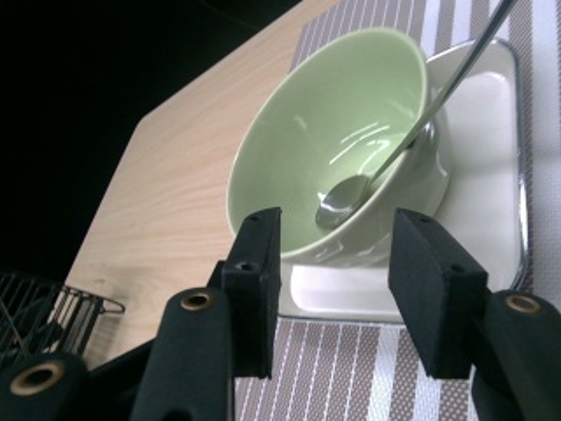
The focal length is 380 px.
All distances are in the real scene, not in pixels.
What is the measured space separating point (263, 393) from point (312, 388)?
0.039 meters

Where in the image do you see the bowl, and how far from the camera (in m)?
(314,123), 0.227 m

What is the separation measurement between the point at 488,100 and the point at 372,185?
0.240 ft

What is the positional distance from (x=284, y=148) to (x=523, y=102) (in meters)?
0.127

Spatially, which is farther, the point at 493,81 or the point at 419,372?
the point at 493,81

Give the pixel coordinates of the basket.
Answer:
[6,323]

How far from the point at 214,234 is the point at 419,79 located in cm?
24.1

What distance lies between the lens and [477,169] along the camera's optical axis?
180mm

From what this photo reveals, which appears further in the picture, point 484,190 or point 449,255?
point 484,190

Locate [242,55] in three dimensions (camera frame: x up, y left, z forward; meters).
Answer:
(0.203, 0.049, 0.501)

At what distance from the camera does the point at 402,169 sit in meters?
0.131

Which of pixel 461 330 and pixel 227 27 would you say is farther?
pixel 227 27

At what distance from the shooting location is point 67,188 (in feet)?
3.972

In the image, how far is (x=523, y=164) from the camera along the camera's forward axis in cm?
15.5

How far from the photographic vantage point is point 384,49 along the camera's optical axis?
0.176m

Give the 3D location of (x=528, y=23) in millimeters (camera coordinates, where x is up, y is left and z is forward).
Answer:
(100, -133, 196)

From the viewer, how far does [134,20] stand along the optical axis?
4.455 ft

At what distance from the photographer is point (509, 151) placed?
172 millimetres

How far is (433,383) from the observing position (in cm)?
15.6
